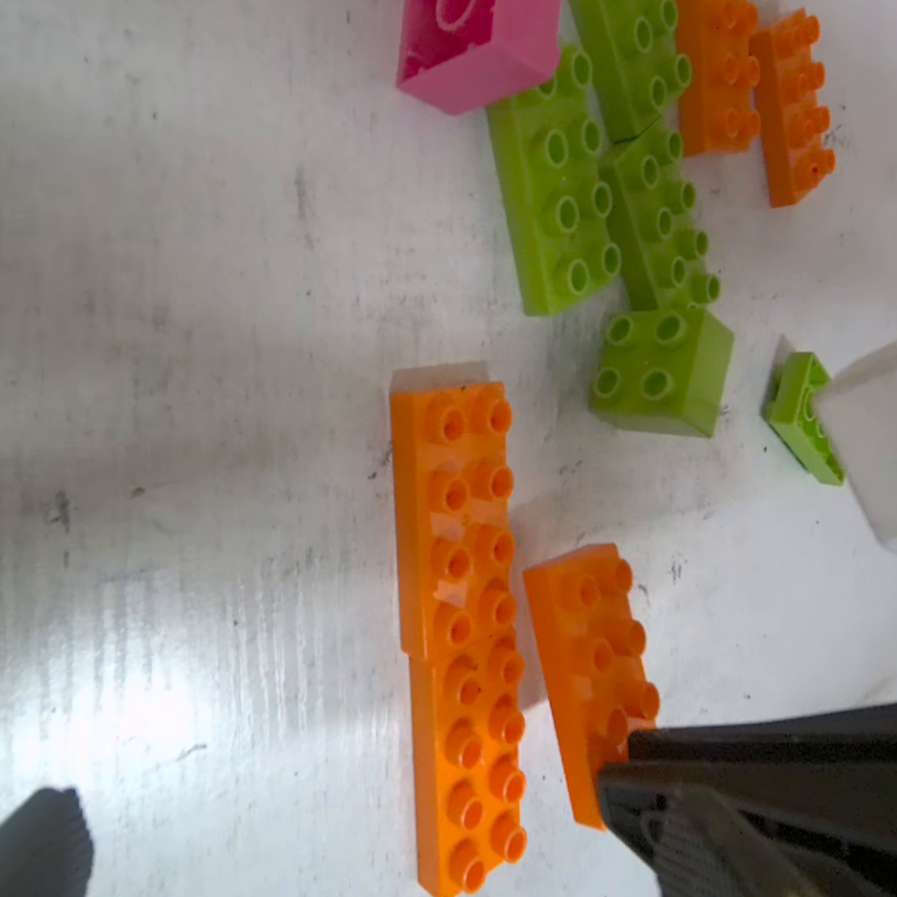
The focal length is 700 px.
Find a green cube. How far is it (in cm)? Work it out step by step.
Location: (662, 371)
Endpoints: (648, 430), (674, 309)
Apparent size = √((674 − 648)² + (430 − 309)²) = 124 px
Actual size ≈ 3.4 cm
Distance = focal length × actual size ÷ apparent size = 700 × 3.4 ÷ 124 = 19.2 cm
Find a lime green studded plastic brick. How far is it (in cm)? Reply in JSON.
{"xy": [543, 127], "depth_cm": 18.1}
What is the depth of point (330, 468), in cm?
16.1
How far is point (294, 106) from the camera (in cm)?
14.9
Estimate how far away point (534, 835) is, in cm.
21.9
